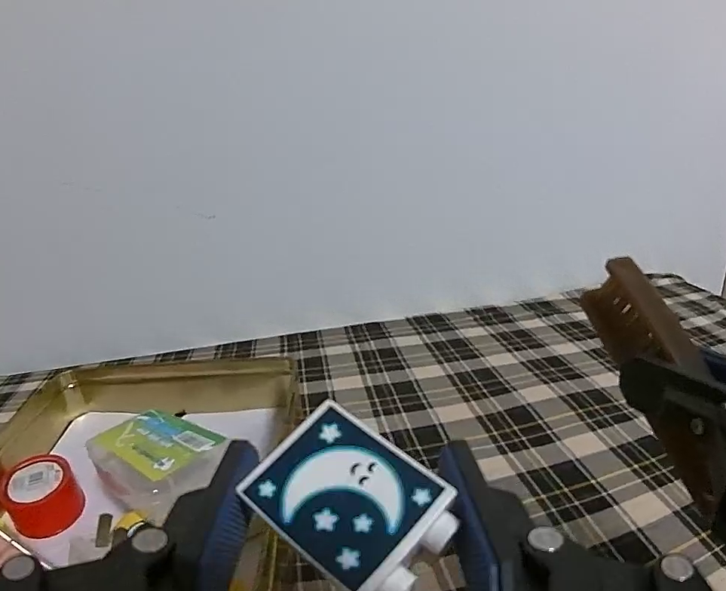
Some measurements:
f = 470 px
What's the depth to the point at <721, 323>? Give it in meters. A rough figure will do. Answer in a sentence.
In camera coordinates, the point at <721, 323> has a depth of 0.43 m.
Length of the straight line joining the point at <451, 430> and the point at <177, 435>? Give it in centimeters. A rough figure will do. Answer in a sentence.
The vector from the point at <451, 430> to the point at <177, 435> has a length of 18 cm.
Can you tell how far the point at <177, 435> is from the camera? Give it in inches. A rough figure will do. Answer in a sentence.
The z-distance from the camera to the point at <177, 435> is 8 in.
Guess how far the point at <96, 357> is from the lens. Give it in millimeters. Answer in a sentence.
The point at <96, 357> is at a depth of 470 mm.
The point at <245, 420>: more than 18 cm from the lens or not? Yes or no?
yes
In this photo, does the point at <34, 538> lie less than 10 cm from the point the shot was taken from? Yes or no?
no
